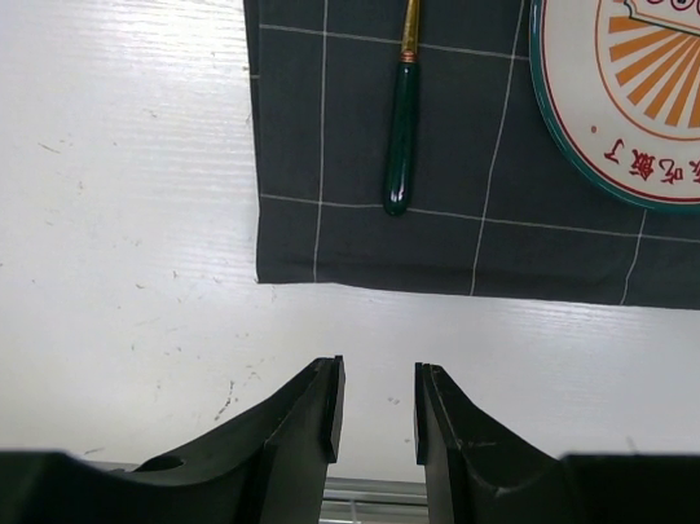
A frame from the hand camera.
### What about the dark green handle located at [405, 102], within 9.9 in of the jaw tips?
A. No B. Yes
B. Yes

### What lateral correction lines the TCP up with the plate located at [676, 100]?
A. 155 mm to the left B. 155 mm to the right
B. 155 mm to the right

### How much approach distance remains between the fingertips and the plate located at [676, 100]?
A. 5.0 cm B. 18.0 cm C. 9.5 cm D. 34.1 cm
B. 18.0 cm

